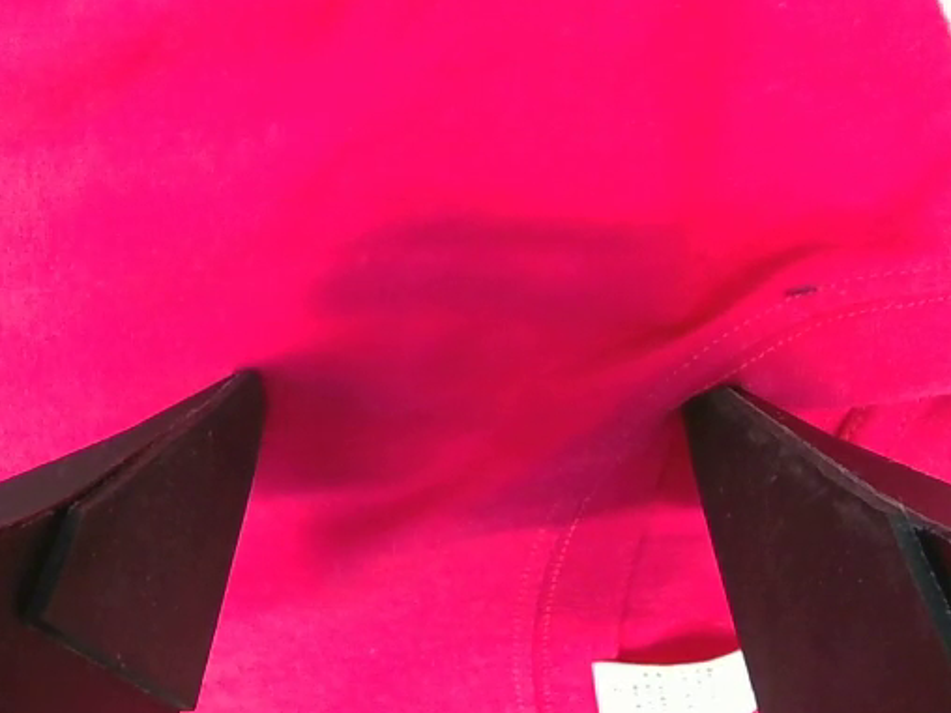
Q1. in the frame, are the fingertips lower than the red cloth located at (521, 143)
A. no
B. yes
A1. B

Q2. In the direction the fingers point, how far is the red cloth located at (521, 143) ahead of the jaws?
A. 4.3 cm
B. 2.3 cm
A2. B

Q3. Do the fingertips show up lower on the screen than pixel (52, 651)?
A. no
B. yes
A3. A

